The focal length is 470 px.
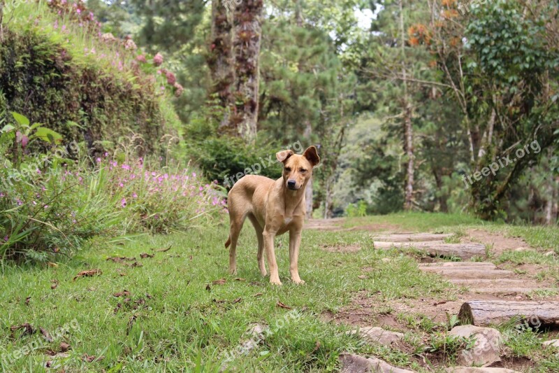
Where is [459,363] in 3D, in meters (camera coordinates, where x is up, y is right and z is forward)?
(-1.25, 1.27, 3.30)

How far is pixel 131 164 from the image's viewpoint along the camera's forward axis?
8766 mm

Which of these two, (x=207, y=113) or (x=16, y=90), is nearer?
(x=16, y=90)

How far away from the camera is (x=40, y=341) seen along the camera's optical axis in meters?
3.09

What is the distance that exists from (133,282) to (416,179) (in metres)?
23.5

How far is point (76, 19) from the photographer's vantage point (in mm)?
9773

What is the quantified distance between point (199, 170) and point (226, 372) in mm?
9659

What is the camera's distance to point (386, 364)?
3119 millimetres

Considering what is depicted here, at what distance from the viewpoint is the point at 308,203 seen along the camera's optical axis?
2230 centimetres

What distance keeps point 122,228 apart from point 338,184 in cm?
2978

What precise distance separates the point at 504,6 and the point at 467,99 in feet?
9.33

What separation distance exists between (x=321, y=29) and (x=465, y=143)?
9.39 m

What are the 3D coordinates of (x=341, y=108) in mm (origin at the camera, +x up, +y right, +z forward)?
(4249, 3388, 25562)

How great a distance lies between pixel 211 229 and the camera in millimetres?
8578

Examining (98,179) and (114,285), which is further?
(98,179)

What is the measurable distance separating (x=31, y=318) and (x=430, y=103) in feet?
70.5

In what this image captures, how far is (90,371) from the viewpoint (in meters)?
2.76

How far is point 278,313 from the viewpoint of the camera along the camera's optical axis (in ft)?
12.3

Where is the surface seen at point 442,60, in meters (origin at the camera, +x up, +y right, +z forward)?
(3.48, 4.52, 12.92)

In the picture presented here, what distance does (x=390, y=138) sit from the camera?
25.1 m

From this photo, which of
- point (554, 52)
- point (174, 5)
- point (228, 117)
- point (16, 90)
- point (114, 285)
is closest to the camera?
point (114, 285)

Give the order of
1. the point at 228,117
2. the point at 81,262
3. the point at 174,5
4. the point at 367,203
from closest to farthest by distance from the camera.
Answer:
the point at 81,262
the point at 228,117
the point at 174,5
the point at 367,203

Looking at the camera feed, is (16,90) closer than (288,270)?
No
